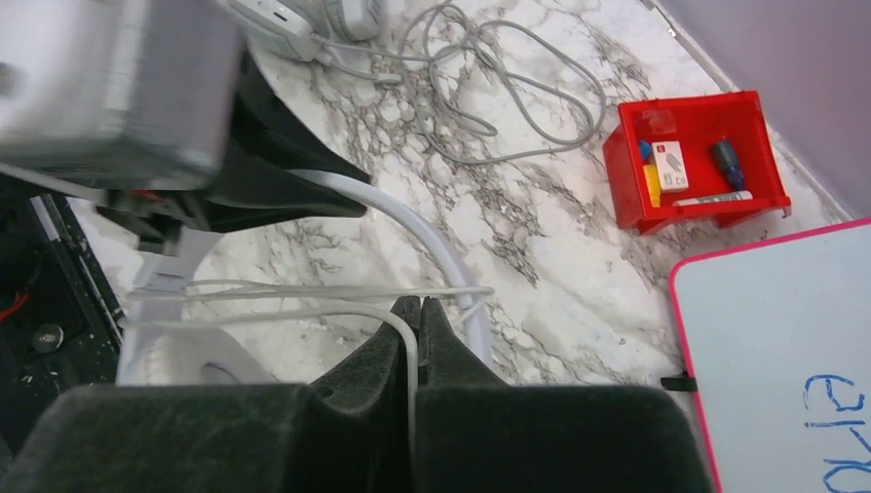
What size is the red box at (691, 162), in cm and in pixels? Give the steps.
Actual span ≈ 16.9 cm
Edges: (607, 171), (772, 155)
Span in the image = √((772 − 607)² + (171 − 155)²) = 166 px
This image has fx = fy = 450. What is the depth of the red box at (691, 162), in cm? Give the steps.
Depth = focal length × actual span / span in the image = 450 × 16.9 / 166 = 45.8 cm
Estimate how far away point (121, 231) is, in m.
0.486
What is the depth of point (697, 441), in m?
0.433
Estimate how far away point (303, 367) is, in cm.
45.4
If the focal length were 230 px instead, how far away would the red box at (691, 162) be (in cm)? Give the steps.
Depth = focal length × actual span / span in the image = 230 × 16.9 / 166 = 23.4 cm
